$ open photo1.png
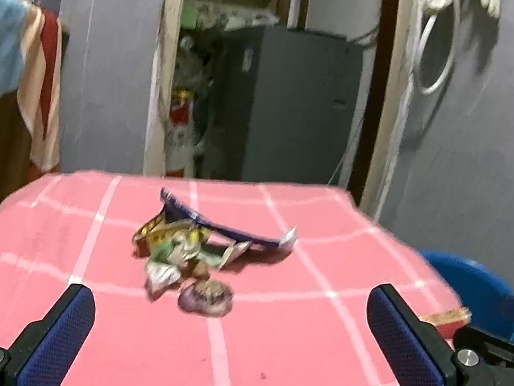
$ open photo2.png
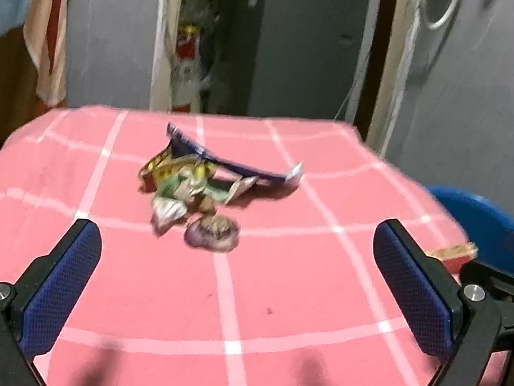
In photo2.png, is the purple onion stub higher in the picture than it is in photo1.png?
yes
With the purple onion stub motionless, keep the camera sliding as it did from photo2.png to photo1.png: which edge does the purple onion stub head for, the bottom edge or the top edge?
the bottom edge
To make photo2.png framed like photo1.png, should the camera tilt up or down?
up
